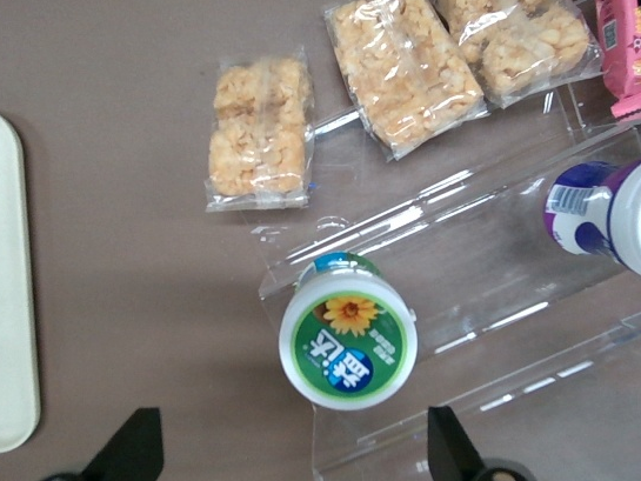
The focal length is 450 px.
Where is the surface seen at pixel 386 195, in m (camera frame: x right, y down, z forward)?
(0.049, -0.033, 0.341)

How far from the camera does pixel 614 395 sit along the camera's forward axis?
0.719ft

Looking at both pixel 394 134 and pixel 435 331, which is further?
pixel 435 331

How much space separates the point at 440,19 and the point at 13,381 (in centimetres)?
42.4

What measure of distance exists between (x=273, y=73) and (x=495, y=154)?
171mm

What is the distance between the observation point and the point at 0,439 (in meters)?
0.358

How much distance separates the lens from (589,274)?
344mm

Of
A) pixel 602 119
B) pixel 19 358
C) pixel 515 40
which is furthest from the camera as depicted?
pixel 19 358

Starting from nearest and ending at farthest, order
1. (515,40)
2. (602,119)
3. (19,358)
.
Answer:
(515,40) → (602,119) → (19,358)

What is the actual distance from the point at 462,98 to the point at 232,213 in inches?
7.09

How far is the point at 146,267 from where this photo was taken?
1.145 feet

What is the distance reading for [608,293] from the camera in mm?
346

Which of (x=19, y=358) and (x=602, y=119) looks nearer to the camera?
(x=602, y=119)

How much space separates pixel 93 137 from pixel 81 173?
2.9 cm

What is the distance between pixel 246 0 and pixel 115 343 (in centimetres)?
27.7

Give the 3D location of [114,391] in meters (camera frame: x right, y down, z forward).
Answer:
(-0.164, 0.120, 0.358)

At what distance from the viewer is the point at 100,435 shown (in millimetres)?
361

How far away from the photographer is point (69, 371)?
0.357m

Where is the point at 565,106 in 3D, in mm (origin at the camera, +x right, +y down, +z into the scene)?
(180, -99, 331)

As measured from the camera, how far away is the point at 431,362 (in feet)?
1.160

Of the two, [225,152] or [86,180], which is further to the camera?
[86,180]

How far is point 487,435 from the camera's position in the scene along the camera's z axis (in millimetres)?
233

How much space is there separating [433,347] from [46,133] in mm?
336
